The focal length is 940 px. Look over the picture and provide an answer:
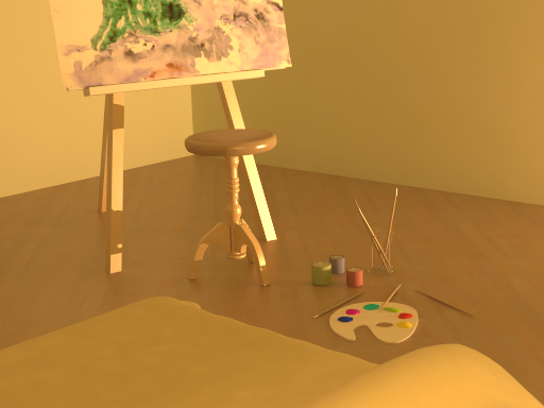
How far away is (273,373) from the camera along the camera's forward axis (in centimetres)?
174

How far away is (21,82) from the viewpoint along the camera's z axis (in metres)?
5.15

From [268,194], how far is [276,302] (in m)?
1.68

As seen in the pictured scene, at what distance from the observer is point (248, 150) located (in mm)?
3405

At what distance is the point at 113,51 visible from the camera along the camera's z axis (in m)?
3.69

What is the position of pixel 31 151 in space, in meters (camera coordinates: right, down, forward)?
(-1.36, -0.30, 5.26)

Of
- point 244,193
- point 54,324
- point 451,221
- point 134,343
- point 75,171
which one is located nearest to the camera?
point 134,343

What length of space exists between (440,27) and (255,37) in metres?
1.18

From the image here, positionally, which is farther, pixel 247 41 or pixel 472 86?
pixel 472 86

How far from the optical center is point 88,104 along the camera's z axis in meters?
5.51

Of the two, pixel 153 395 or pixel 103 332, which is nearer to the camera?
pixel 153 395

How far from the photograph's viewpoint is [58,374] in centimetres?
176

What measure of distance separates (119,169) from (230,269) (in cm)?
60

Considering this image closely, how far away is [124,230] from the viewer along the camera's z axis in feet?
14.4

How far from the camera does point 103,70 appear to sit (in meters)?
3.67

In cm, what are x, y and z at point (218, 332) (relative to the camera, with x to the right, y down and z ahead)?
(-11, 26, 194)

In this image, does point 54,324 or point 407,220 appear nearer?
point 54,324

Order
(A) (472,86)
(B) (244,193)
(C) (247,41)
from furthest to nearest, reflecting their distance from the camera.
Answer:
(B) (244,193) → (A) (472,86) → (C) (247,41)

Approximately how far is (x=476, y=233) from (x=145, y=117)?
8.12 ft

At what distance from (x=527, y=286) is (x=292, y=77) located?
2.42 meters

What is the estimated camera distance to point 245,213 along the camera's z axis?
463cm

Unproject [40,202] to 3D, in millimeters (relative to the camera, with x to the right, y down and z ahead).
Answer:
(-1240, -9, 5005)

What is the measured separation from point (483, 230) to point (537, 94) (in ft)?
2.51
